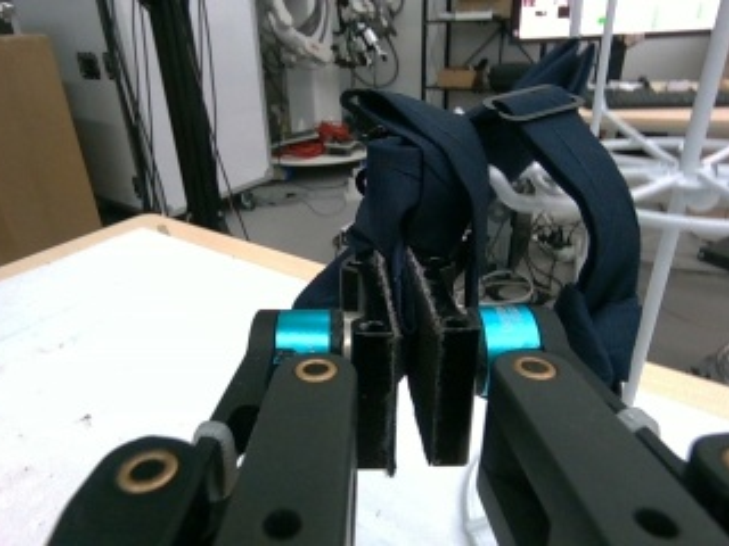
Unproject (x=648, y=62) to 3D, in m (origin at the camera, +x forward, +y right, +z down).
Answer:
(2.012, 1.129, -0.842)

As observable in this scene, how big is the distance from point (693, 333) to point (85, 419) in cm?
166.3

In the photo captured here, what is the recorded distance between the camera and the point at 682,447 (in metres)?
0.323

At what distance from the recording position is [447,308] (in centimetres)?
8.8

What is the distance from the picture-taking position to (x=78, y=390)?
38.4 cm

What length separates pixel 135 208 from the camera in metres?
2.215

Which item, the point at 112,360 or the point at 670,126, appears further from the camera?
the point at 670,126

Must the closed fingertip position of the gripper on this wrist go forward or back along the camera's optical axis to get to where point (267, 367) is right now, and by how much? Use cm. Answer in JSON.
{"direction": "back", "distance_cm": 3.2}

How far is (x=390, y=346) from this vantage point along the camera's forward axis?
0.085 meters

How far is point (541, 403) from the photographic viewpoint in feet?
0.209

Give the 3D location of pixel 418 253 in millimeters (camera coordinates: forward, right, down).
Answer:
(111, 12, -4)

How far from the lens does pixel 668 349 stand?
144.8 cm

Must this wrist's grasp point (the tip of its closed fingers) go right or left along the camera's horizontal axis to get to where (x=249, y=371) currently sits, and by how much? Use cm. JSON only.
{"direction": "left", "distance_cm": 2.2}

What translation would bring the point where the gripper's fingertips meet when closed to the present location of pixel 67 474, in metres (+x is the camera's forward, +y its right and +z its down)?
(0.199, -0.197, 0.125)

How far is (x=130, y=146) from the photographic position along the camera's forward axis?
2088 mm

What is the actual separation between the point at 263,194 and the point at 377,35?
1.216 meters

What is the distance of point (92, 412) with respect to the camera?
361mm

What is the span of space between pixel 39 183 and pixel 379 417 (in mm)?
2082

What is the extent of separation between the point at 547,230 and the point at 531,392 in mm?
2122

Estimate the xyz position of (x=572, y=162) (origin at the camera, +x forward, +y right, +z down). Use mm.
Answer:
(105, 43, -23)

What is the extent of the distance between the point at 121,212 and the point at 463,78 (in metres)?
2.059

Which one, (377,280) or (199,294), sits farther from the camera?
(199,294)

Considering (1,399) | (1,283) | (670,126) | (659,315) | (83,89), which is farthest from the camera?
(83,89)

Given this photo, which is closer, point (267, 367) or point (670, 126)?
point (267, 367)

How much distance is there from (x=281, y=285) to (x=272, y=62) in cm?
262.4

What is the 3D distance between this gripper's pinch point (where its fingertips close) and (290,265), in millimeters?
489

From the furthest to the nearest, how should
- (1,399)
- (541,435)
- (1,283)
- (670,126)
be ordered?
(670,126)
(1,283)
(1,399)
(541,435)
